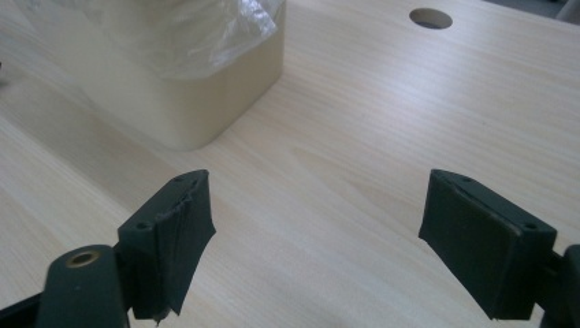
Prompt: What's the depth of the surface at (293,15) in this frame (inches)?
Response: Somewhere near 13.7 in.

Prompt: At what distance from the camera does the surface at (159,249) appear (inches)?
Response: About 2.5 in from the camera.

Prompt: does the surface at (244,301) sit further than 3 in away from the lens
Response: Yes

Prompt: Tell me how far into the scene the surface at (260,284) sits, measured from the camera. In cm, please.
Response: Roughly 17.2 cm from the viewpoint.

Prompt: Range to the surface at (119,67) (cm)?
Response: Close to 17.3 cm.

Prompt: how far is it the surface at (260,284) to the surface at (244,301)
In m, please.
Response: approx 0.012 m

